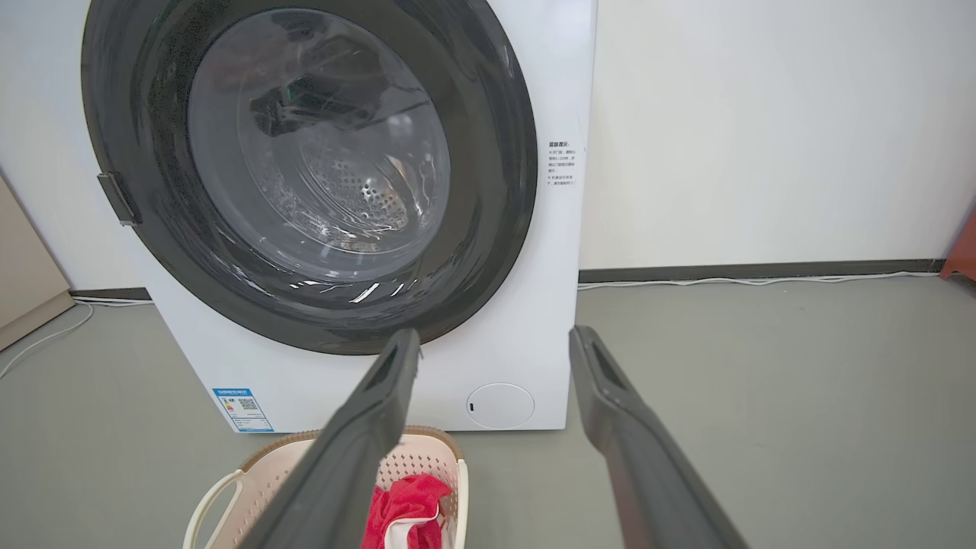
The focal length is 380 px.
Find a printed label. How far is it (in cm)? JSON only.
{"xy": [560, 165], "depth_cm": 43.3}
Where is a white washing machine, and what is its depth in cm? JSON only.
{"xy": [340, 138], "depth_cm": 46.7}
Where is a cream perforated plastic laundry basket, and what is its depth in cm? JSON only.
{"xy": [428, 454], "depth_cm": 54.5}
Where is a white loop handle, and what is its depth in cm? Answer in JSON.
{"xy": [229, 479], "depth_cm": 46.2}
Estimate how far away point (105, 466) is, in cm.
68.7
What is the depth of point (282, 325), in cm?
52.8
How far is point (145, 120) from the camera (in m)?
0.401
